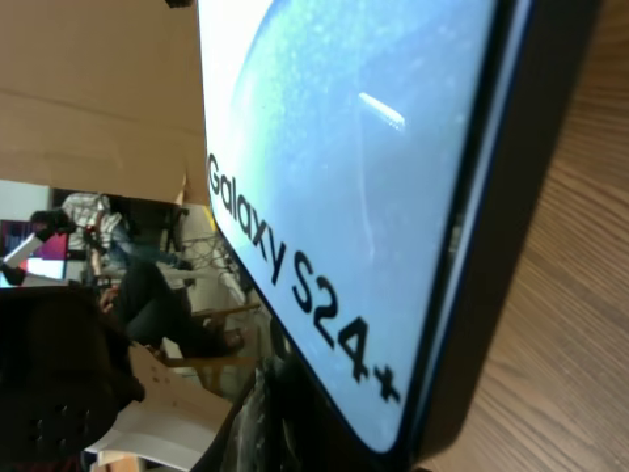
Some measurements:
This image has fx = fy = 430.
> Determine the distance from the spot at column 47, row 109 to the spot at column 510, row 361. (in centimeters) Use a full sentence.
The spot at column 510, row 361 lies at a distance from the spot at column 47, row 109 of about 74.0 cm.
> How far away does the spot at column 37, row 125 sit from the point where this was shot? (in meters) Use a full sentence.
The spot at column 37, row 125 lies at roughly 0.670 m from the camera.
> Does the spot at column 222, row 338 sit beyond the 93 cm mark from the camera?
yes
